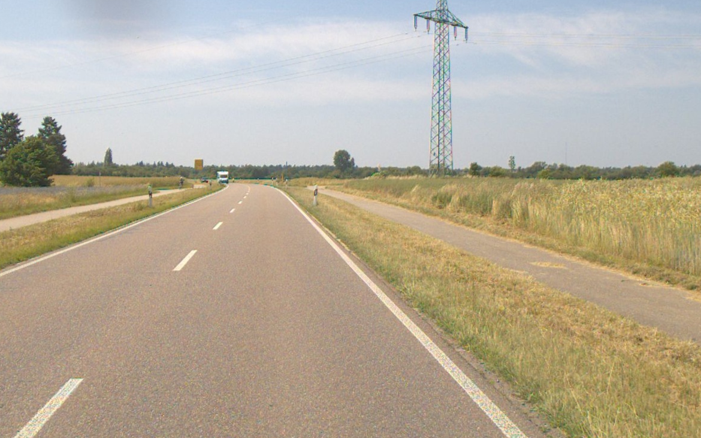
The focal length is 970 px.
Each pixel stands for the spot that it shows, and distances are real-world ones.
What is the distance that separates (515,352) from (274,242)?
14.1m

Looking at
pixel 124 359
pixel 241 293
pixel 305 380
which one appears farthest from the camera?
pixel 241 293

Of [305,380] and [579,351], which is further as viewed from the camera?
[579,351]

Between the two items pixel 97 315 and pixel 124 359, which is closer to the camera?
pixel 124 359

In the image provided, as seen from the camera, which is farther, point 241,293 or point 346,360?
point 241,293

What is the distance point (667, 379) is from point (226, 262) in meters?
10.4

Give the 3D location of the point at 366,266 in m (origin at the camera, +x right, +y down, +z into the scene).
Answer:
(0.27, 0.77, 16.54)

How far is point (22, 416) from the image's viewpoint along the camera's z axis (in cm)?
611

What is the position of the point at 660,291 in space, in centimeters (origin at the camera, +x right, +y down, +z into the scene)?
(508, 112, 1633)

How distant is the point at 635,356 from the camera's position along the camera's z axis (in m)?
9.23

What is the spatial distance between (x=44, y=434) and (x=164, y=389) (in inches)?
54.4

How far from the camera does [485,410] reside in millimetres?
6504

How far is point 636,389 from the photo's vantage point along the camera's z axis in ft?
23.1

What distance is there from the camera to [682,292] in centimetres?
1629

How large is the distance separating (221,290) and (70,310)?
242 centimetres

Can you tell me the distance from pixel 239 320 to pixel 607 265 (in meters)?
12.3

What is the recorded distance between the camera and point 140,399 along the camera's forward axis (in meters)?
6.61

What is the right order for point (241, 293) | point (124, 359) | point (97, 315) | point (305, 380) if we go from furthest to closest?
1. point (241, 293)
2. point (97, 315)
3. point (124, 359)
4. point (305, 380)

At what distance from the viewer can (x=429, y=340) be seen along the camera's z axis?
9210 mm

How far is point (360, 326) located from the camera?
32.9 ft

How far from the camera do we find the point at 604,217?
2469 centimetres

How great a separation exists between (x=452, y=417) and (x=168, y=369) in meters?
2.45

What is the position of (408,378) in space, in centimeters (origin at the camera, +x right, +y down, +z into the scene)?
(43, 115, 742)
